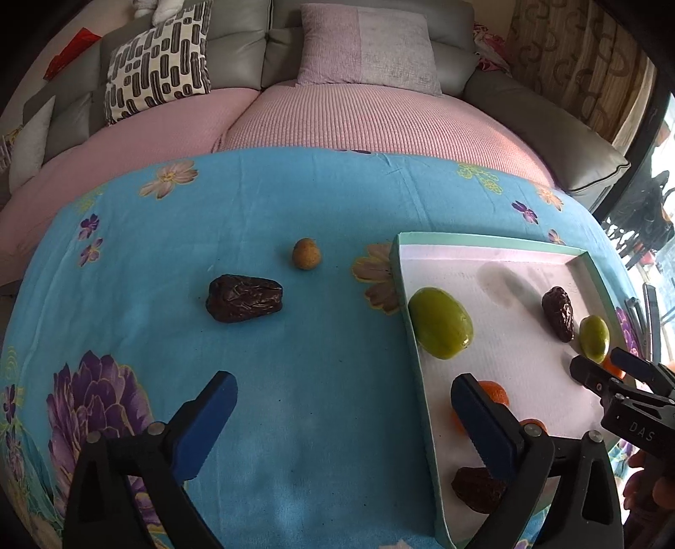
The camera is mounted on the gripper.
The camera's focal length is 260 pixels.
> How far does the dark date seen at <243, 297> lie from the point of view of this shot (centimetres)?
It's roughly 16.2 cm from the lens.
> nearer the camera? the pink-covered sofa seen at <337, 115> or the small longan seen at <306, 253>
the small longan
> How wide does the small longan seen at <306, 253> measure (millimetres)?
23 mm
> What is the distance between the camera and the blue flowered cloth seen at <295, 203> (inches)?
Around 9.5 in.
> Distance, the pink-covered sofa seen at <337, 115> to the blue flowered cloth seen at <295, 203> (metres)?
Approximately 0.265 m.
